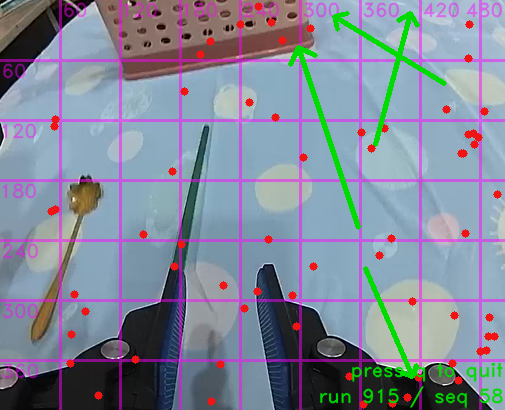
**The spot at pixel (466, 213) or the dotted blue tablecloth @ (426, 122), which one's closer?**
The spot at pixel (466, 213)

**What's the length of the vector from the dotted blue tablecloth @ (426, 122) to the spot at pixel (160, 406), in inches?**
9.1 inches

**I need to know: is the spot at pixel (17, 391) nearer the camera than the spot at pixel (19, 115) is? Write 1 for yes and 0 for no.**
1

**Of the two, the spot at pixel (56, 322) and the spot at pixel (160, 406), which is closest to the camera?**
The spot at pixel (160, 406)

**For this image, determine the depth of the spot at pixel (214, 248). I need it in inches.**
7.9 inches

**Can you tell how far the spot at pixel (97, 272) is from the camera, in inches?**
8.0 inches

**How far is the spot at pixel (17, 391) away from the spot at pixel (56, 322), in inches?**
5.7 inches

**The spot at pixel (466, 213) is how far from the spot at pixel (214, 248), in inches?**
5.6 inches

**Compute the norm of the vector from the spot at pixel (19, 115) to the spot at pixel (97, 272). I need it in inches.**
9.8 inches

